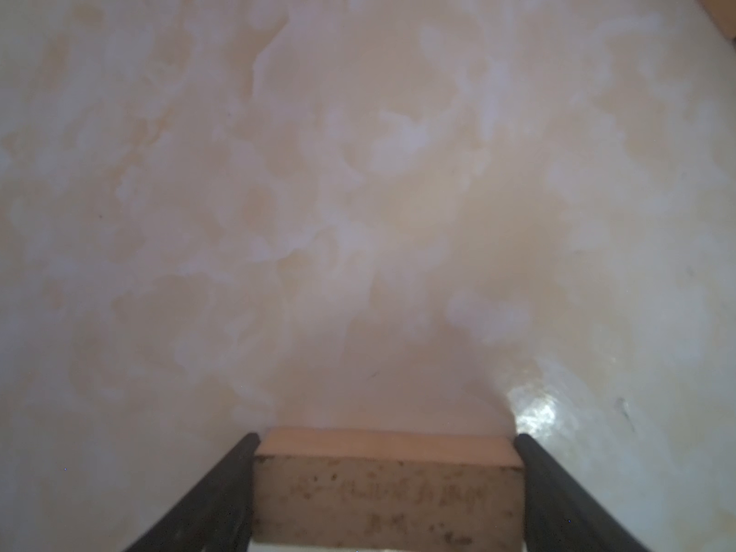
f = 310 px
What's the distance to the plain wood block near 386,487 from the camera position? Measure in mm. 85 mm
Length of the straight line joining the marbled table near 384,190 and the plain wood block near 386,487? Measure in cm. 8.0 cm
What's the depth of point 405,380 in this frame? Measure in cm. 9.8 cm
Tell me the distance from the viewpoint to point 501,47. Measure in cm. 9.3 cm
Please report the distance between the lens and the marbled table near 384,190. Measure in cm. 9.8 cm
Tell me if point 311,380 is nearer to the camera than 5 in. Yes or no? yes
